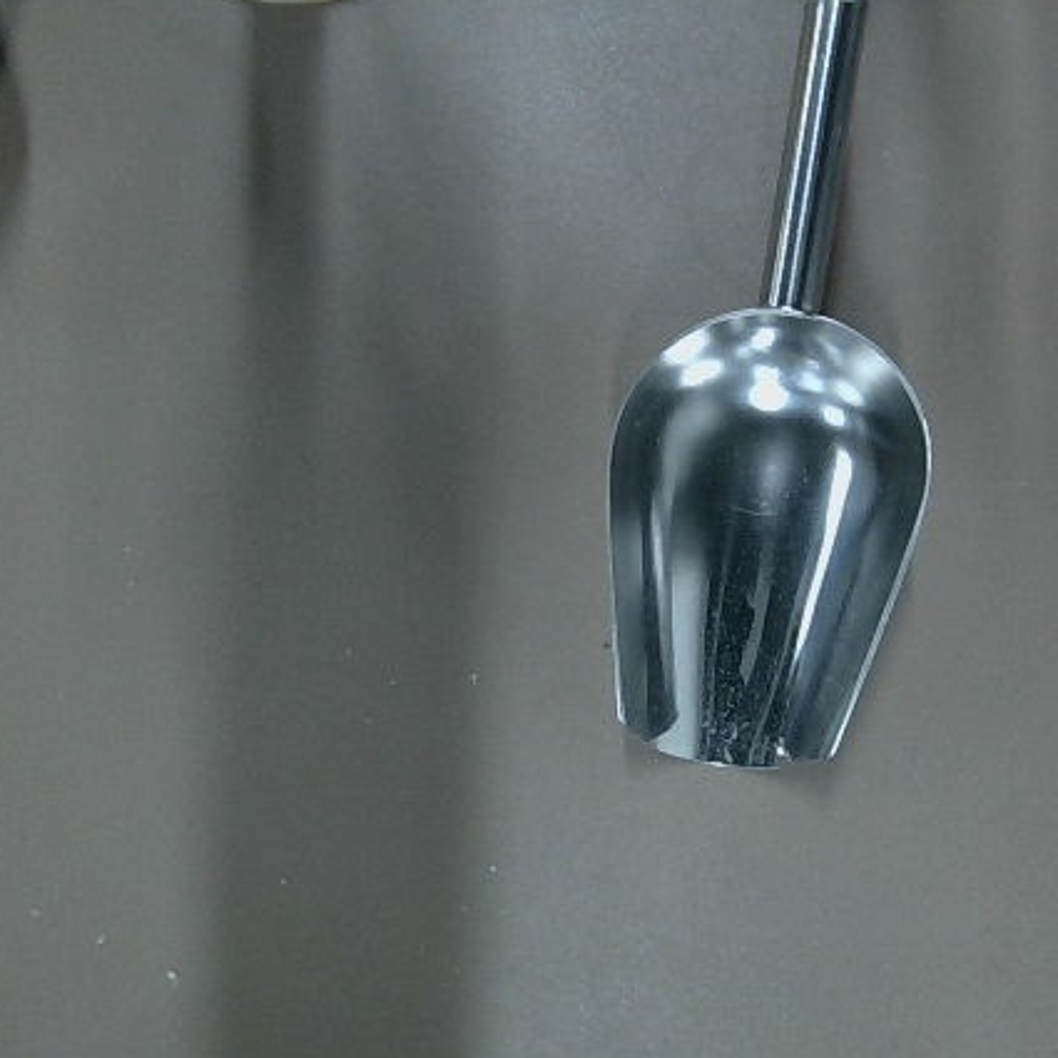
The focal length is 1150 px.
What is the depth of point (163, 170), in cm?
39.6
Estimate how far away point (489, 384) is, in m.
0.39
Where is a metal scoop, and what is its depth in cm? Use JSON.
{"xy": [772, 439], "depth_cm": 36.2}
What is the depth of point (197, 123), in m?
0.40
